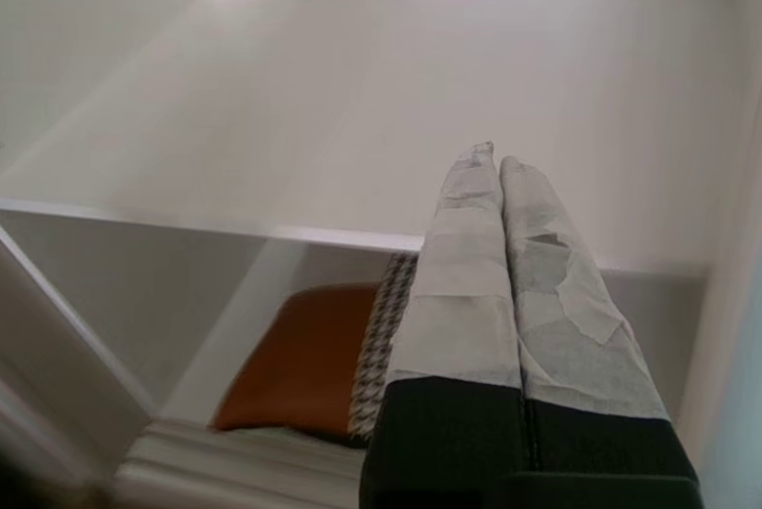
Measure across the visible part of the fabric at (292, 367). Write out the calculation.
Real span ≈ 19.9 cm
Opposite edges: (283, 426), (306, 291)
Span in pixels = sqrt((306 - 283)^2 + (426 - 291)^2) = 137 px
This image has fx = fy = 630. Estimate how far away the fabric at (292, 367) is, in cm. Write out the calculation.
Distance = focal length * real span / span in pixels = 630 * 19.9 / 137 = 91.5 cm
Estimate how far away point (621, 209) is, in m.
0.530
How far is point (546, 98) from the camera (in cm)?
66.0
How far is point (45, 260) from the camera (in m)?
0.754
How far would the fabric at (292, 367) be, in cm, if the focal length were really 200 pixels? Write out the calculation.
Distance = focal length * real span / span in pixels = 200 * 19.9 / 137 = 29.1 cm
